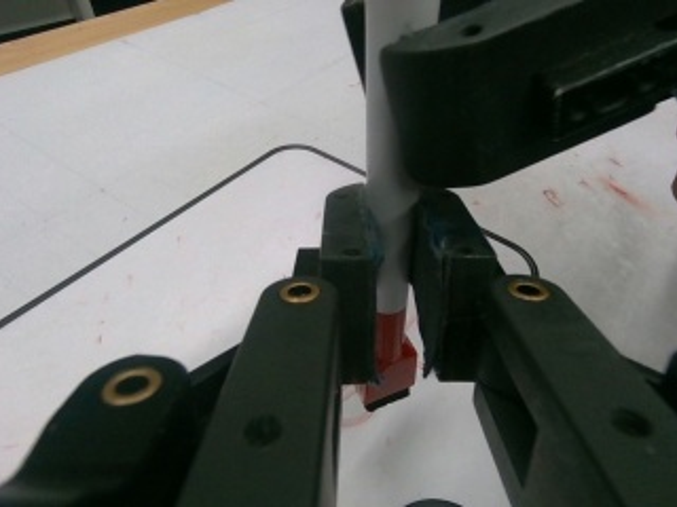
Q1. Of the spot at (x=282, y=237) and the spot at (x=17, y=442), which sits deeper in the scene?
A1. The spot at (x=282, y=237).

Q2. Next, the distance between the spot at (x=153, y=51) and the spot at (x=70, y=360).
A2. Around 27.3 cm.

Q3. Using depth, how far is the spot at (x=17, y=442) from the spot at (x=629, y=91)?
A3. Around 19.2 cm.

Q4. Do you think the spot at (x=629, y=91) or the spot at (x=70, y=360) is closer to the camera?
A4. The spot at (x=629, y=91).

